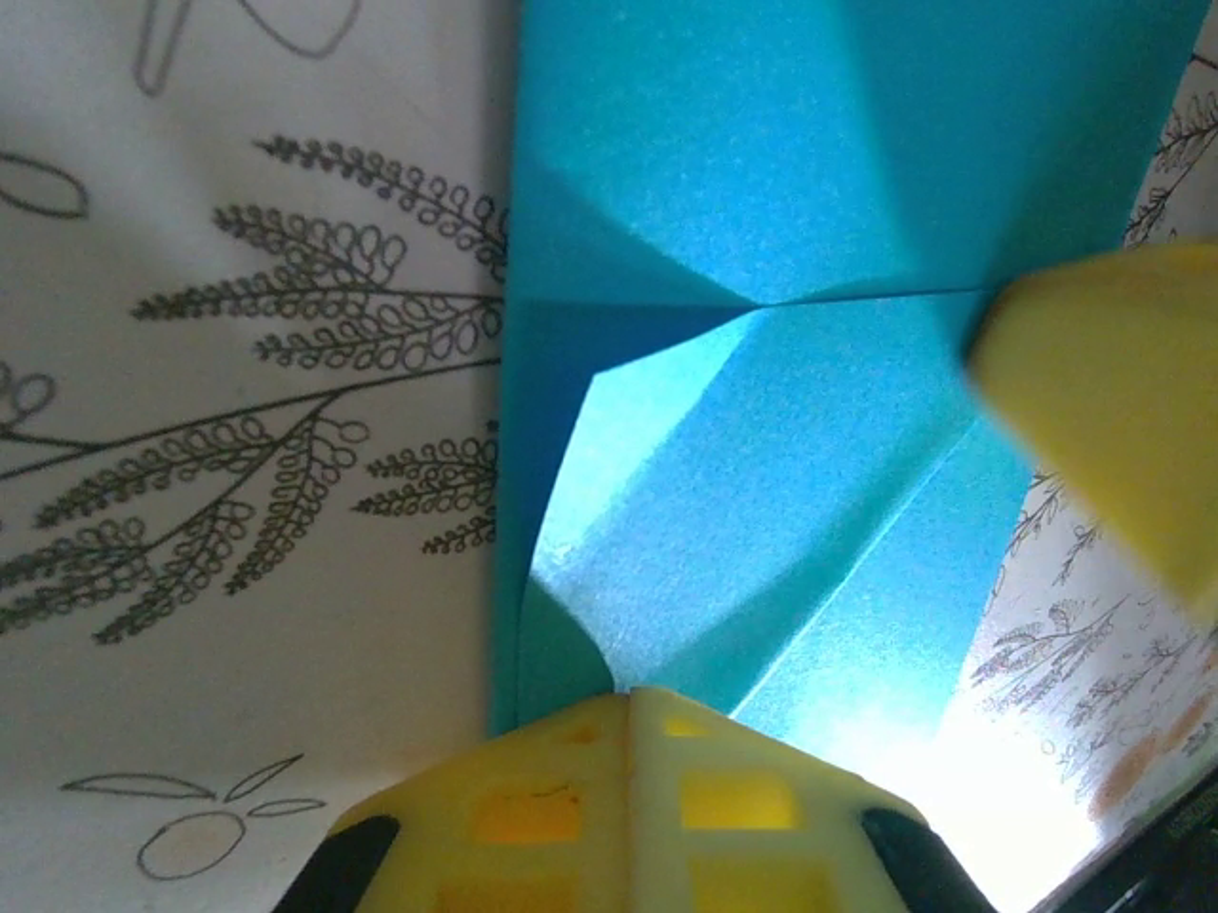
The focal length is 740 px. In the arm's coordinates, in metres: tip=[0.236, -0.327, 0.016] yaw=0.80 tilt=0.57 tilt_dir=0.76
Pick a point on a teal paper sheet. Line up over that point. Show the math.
Teal paper sheet: at (781, 200)
Where the gripper would land: (623, 721)
Offset right in the picture ≈ 0.018 m
Offset up in the picture ≈ 0.062 m
Picture right, in the arm's axes = (cos(yaw), sin(yaw)) = (cos(0.80), sin(0.80)) = (0.697, 0.717)
Picture up, in the arm's axes = (-sin(yaw), cos(yaw)) = (-0.717, 0.697)
Move = offset right * picture right + offset up * picture up = 0.018 * (0.697, 0.717) + 0.062 * (-0.717, 0.697) = (-0.032, 0.056) m
Goal = tip + move = (0.236, -0.327) + (-0.032, 0.056) = (0.204, -0.271) m
Distance to move = sqrt((-0.032)^2 + 0.056^2) = 0.064 m
Lined up before moving (within 0.02 m)? 0.064 >= 0.02, so no
